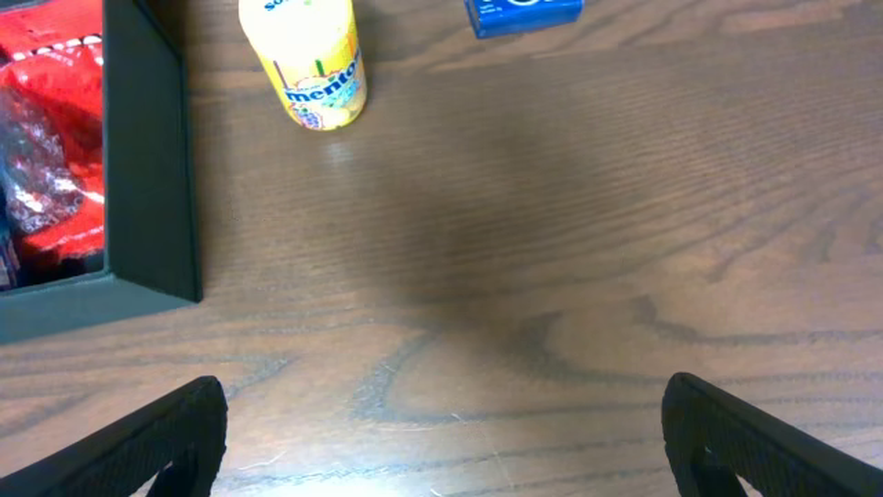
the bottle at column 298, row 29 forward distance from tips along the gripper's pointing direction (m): 0.168
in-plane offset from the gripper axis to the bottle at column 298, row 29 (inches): 2.7 left and 3.0 up
